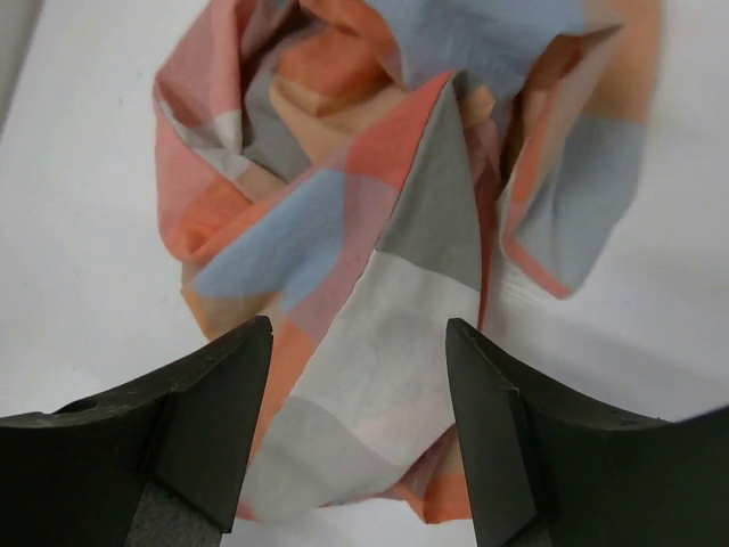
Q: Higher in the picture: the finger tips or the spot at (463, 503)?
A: the finger tips
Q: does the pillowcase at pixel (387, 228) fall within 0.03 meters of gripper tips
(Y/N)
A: N
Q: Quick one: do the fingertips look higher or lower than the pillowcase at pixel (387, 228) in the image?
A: lower
